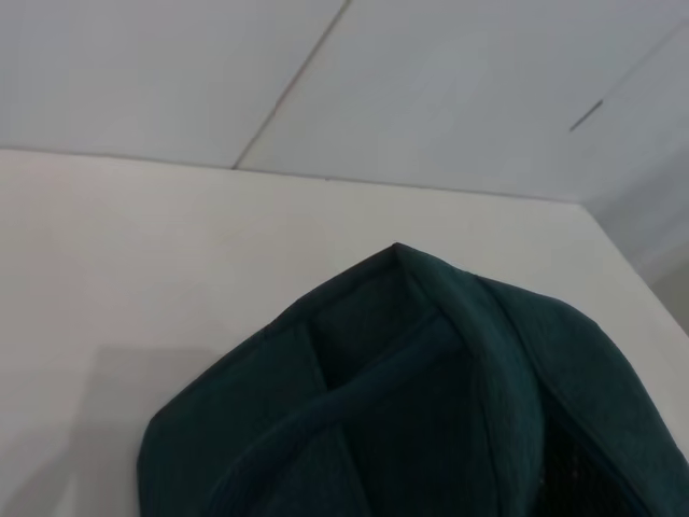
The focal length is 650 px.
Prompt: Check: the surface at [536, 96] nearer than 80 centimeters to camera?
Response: yes

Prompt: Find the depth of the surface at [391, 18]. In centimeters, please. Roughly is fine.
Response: Somewhere near 43 centimeters.

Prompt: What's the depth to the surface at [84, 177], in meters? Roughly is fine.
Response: Maybe 0.40 meters.

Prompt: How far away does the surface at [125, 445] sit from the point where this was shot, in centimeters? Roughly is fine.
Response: The surface at [125, 445] sits about 31 centimeters away.

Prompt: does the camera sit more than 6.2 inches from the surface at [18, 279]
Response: yes

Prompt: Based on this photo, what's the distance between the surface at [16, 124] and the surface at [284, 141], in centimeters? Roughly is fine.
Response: It comes to 19 centimeters.

